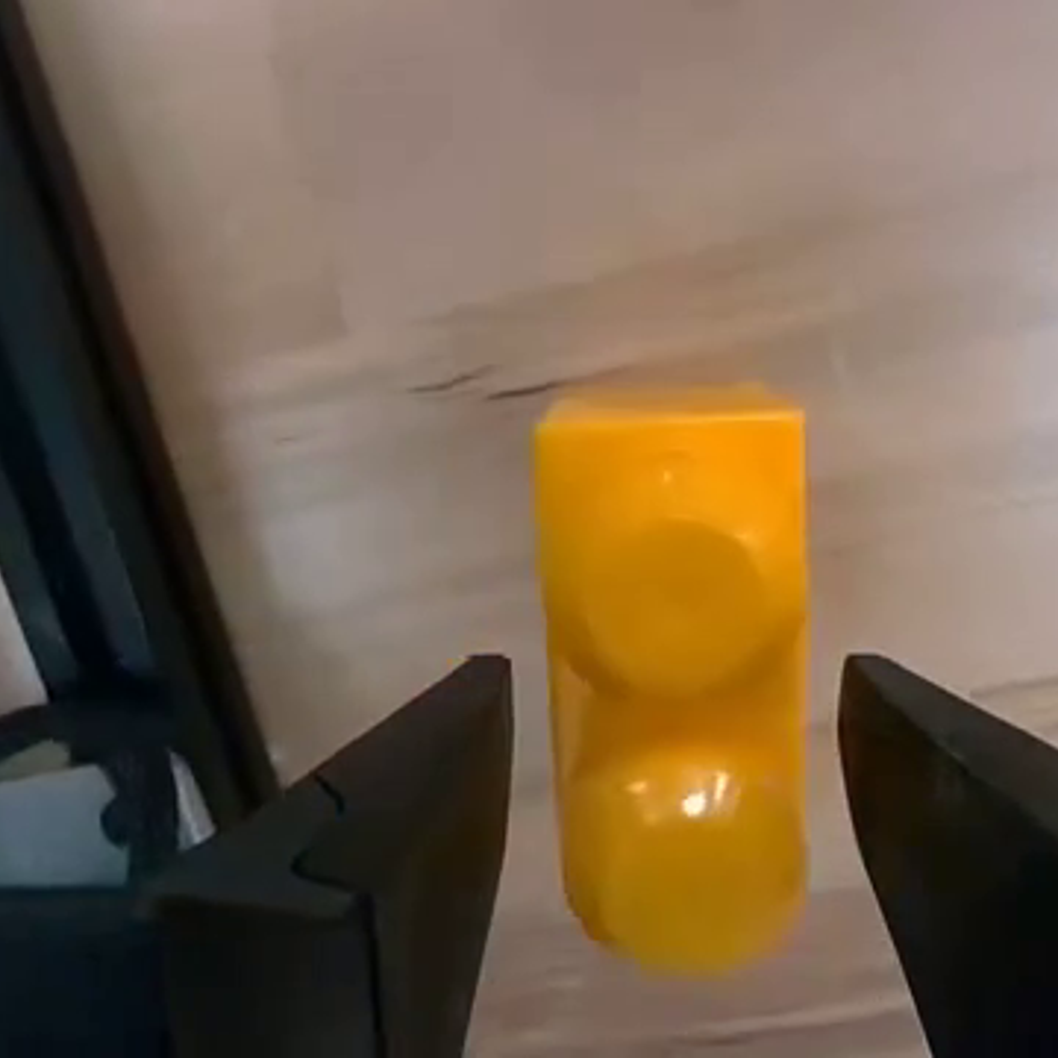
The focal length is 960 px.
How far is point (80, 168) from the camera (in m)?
0.143
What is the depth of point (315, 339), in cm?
14.8
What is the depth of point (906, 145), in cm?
13.6
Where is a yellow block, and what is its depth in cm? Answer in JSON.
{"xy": [668, 692], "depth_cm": 9.8}
